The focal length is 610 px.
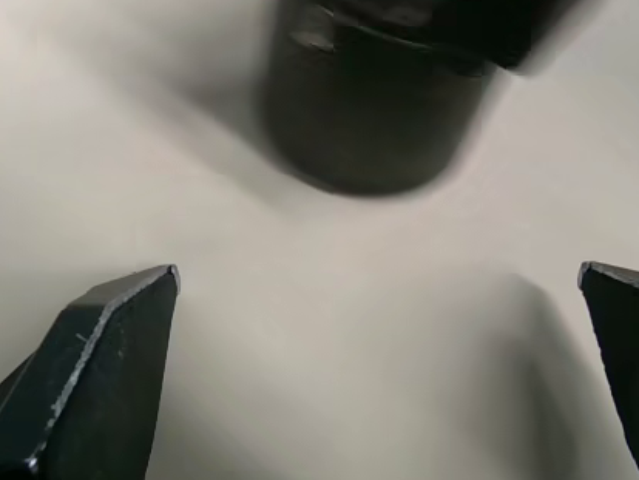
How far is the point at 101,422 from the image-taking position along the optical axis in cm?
6.7

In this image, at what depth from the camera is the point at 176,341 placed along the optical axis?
10.4 centimetres

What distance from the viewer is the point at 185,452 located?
0.304 feet

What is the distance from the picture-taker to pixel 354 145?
4.69 inches

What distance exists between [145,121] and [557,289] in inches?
3.71

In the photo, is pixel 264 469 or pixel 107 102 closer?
pixel 264 469

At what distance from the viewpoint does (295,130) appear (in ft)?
0.411

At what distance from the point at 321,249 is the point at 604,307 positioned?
5.2 cm

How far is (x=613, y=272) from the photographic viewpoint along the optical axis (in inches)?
3.62

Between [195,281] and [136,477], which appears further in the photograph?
[195,281]

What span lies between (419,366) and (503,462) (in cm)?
2.1

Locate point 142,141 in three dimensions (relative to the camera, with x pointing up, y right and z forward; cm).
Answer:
(2.1, -3.8, 13.1)

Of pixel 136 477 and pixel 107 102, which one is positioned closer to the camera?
pixel 136 477

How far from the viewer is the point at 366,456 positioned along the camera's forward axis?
3.78 inches

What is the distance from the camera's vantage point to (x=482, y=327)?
0.367ft

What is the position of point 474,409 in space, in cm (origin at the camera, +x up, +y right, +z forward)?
(-2.9, 2.6, 10.2)

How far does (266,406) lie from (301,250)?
0.106 ft

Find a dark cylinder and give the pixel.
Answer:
[374, 108]
